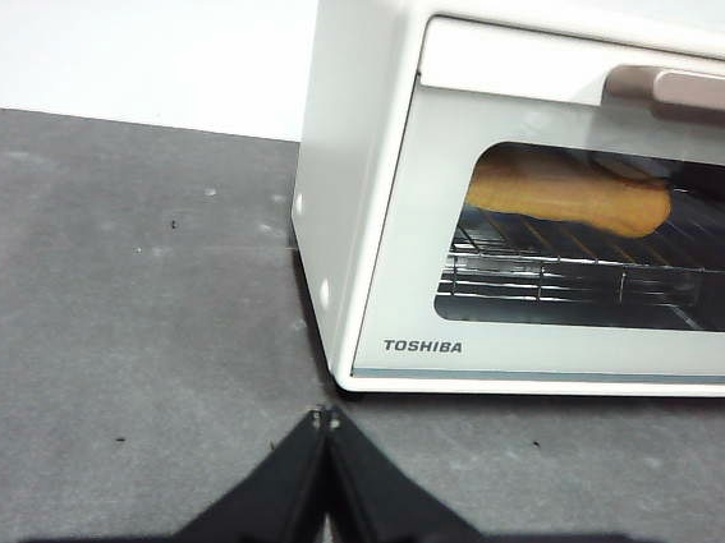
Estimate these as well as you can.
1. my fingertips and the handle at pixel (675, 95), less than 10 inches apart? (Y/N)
Y.
